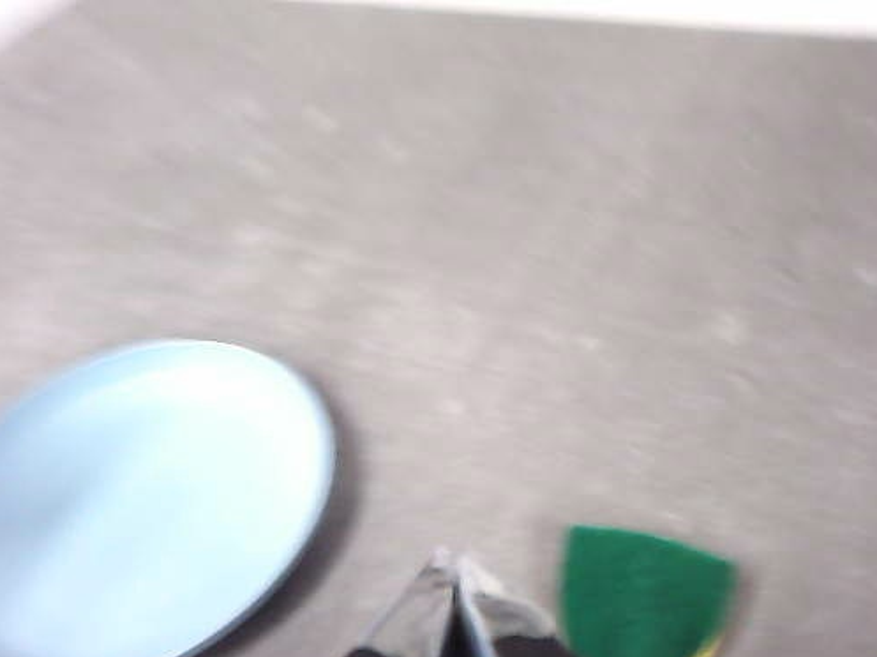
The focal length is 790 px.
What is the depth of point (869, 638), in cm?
31.4
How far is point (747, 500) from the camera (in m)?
0.362
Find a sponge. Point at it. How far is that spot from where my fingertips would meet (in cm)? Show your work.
Where the fingertips would meet: pixel (456, 575), depth ~ 13.4 cm
Sponge: pixel (644, 599), depth ~ 29.8 cm
Ahead = object depth - fingertip depth = 29.8 - 13.4 = 16.4 cm
Right of the fingertips ~ 7.0 cm
Down from the fingertips ~ 4.1 cm
Total distance = sqrt(ahead**2 + right**2 + down**2) = sqrt(16.4**2 + 7.0**2 + 4.1**2) = 18.3 cm
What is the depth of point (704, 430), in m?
0.391
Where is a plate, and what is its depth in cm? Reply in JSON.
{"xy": [143, 498], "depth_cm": 40.3}
